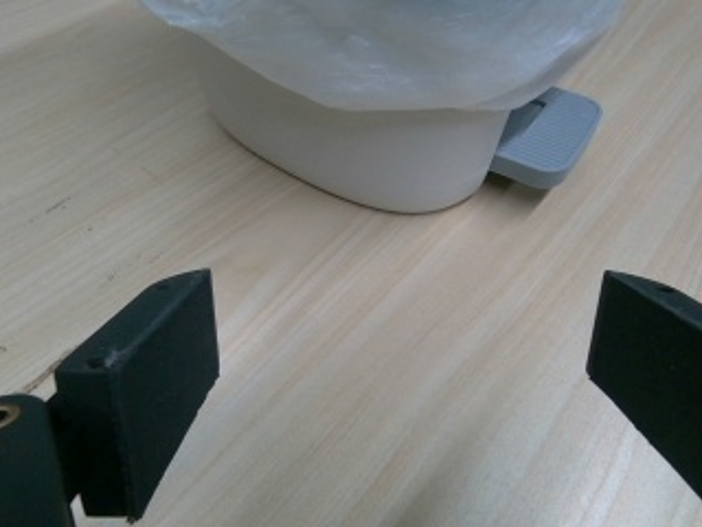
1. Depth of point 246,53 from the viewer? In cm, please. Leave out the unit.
15.7
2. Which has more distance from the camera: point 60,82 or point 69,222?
point 60,82
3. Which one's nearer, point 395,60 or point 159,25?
point 395,60
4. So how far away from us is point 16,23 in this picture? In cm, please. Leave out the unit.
34.3
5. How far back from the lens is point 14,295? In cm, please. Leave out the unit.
20.2
